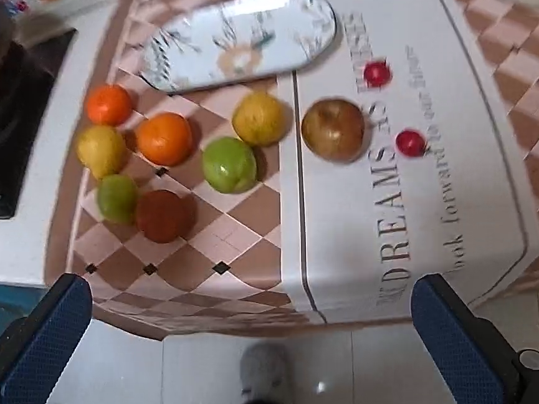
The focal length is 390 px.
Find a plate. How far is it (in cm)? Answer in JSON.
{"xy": [265, 34], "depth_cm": 49.6}
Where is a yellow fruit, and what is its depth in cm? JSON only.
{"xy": [258, 118], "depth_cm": 39.3}
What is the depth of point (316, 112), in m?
0.361
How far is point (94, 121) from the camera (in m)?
0.485
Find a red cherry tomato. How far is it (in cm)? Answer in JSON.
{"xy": [410, 144], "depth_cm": 35.7}
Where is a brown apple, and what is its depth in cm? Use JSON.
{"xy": [331, 124], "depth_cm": 35.1}
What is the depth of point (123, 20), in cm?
63.0
